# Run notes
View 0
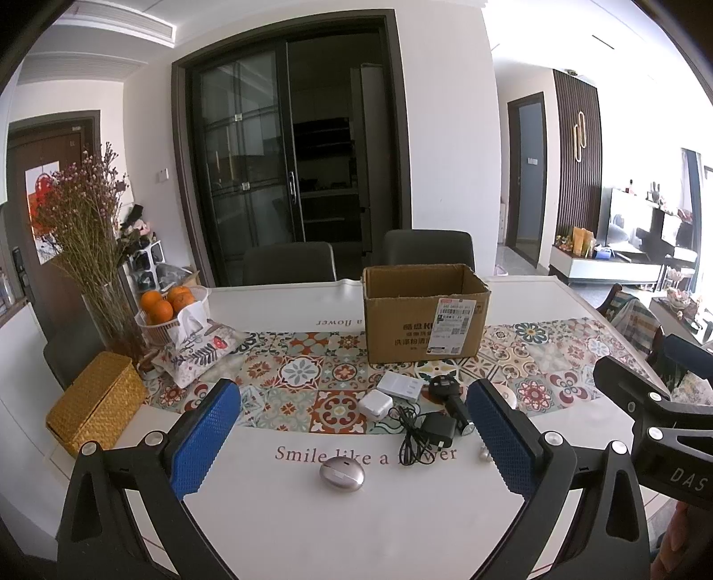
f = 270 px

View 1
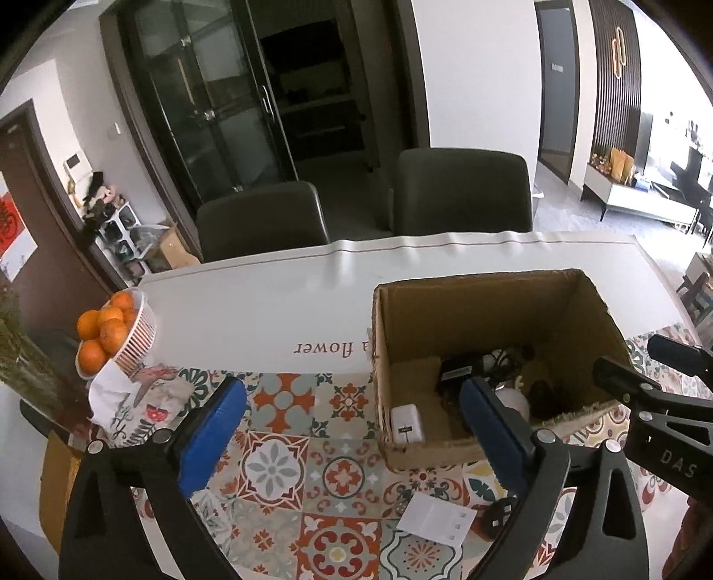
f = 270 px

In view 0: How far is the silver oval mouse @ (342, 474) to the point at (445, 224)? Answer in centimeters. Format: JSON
{"result_cm": 161}
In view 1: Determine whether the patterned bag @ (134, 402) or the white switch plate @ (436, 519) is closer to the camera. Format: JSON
{"result": "white switch plate"}
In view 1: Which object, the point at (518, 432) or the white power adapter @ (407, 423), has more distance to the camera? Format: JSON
{"result": "white power adapter @ (407, 423)"}
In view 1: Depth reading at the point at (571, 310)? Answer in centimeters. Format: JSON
{"result_cm": 25}
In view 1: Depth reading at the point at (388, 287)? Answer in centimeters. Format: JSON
{"result_cm": 26}
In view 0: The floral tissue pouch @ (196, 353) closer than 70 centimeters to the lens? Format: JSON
{"result": true}
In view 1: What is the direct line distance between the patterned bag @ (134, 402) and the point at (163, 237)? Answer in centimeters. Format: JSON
{"result_cm": 152}
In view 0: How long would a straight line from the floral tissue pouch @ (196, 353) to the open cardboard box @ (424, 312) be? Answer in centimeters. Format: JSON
{"result_cm": 48}
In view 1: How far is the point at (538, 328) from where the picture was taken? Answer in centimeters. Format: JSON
{"result_cm": 29}
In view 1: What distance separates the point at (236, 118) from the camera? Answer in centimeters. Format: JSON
{"result_cm": 112}
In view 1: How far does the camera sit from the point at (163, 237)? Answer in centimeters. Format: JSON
{"result_cm": 141}
